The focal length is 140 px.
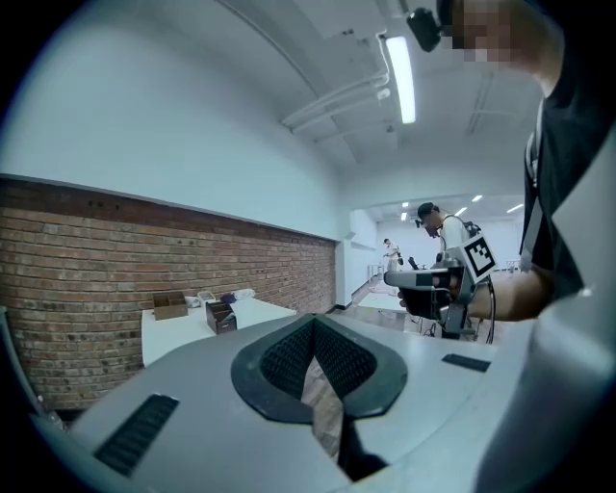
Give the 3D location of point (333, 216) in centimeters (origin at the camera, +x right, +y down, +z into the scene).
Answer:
(43.7, -51.9, 261.6)

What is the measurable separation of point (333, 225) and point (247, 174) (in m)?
1.761

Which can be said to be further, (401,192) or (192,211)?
(401,192)

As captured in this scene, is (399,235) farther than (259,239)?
Yes

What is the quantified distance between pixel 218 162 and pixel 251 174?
0.321 metres

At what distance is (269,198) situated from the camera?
1345mm

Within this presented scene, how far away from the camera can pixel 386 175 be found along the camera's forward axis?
242.3 centimetres

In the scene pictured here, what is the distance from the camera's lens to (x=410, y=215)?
191.43 inches

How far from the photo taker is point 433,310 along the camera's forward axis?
19.7cm

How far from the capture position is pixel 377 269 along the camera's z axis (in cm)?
542.6

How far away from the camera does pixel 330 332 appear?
8.8 cm

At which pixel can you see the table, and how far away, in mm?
[184,326], 520 mm

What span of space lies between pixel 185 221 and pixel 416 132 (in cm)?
359.5

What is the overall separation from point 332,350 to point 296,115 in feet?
6.953

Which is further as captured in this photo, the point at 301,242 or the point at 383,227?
the point at 383,227

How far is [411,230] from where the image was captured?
4869 millimetres

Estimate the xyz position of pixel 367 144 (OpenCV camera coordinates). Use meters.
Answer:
(1.118, -1.938, 2.399)

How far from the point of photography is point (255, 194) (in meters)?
1.208
